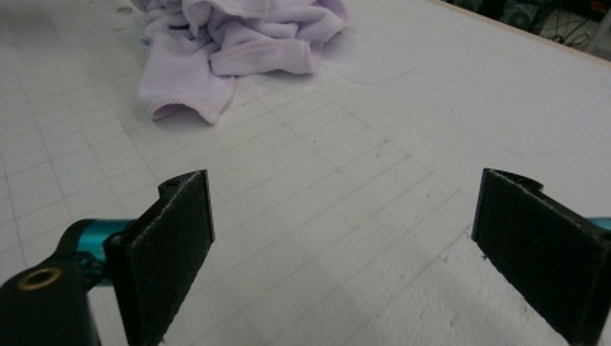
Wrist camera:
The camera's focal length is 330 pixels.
What's the camera depth reading for the spot at (x=11, y=143) (centimetres)? Leave out the unit. 21.8
Compute the depth of the cloth located at (x=231, y=39) in camera coordinates. Measure in centimetres. Leave out the unit. 27.4
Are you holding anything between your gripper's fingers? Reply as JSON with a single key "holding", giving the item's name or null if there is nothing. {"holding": null}
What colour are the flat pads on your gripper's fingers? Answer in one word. Black
please estimate depth for the spot at (x=387, y=251)
Measure in centimetres. Leave out the unit. 17.0
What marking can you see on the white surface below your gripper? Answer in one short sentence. The white surface is marked with a grid of thin grey lines.
